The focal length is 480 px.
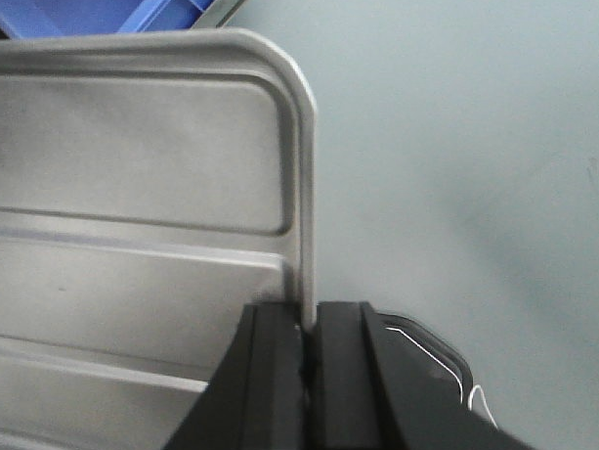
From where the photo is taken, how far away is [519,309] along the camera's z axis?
2.840ft

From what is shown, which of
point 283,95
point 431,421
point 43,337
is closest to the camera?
point 431,421

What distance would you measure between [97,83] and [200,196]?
3.7cm

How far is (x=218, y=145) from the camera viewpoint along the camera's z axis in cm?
11.7

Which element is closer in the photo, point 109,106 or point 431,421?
point 431,421

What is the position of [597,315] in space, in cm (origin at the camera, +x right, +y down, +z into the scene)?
(56.4, 17.1, 92.8)

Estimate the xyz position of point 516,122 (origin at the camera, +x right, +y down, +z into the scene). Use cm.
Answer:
(38.6, -18.3, 85.8)

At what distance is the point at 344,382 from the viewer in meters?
0.087

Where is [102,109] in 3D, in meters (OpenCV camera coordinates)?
(-0.049, -0.029, 0.119)

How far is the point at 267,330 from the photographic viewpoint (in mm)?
100

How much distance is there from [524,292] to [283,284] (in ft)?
2.740

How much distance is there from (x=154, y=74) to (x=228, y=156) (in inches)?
0.99

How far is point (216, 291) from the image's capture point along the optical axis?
5.17 inches

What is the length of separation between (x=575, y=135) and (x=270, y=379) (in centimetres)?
99.9

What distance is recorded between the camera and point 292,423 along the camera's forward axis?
0.074 meters

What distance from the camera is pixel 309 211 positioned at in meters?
0.118

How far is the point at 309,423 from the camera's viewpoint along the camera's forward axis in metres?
0.080

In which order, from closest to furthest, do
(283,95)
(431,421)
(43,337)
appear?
(431,421)
(283,95)
(43,337)

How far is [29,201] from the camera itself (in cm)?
13.4

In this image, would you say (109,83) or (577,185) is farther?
(577,185)

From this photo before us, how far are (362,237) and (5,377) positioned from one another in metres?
0.888
